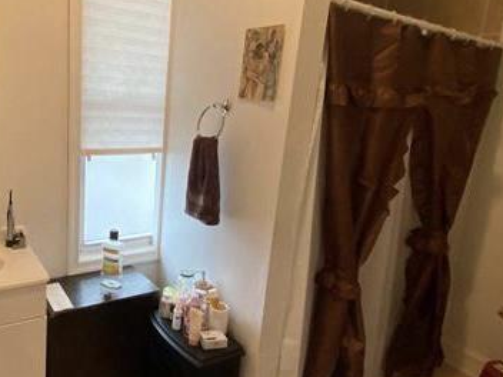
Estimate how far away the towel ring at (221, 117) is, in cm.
193.8
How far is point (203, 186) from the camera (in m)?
1.845
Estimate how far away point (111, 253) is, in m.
2.107
